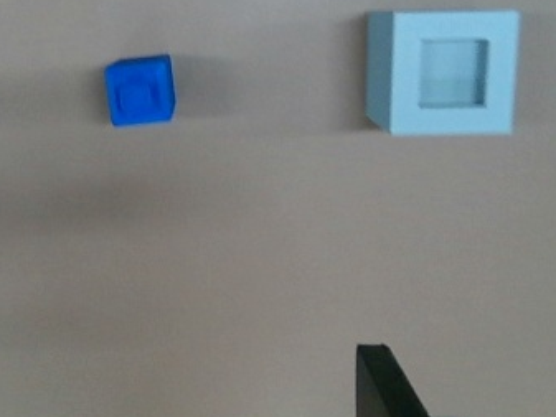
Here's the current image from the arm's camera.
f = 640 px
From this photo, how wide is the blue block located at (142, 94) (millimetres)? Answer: 49
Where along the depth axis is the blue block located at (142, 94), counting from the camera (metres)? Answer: 0.472
